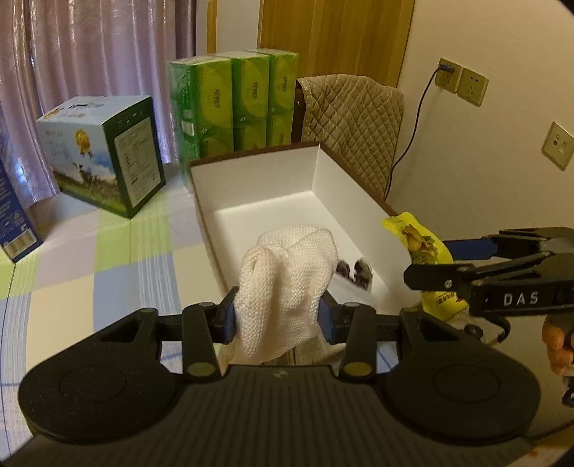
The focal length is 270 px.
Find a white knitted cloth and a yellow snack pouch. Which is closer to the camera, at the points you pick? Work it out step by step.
White knitted cloth: pixel (286, 274), depth ≈ 13.8 cm
Yellow snack pouch: pixel (425, 248), depth ≈ 19.8 cm
Compare the depths: 13.8 < 19.8
Closer to the camera: white knitted cloth
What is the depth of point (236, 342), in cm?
12.0
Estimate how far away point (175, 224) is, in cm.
46.1
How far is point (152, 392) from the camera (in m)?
0.048
